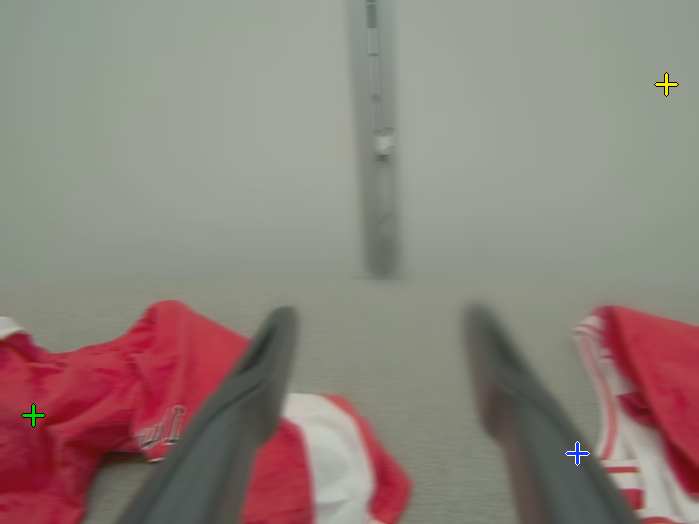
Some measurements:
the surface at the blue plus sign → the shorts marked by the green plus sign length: 29 centimetres
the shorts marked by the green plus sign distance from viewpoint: 24 centimetres
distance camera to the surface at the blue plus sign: 6 centimetres
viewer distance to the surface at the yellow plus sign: 61 centimetres
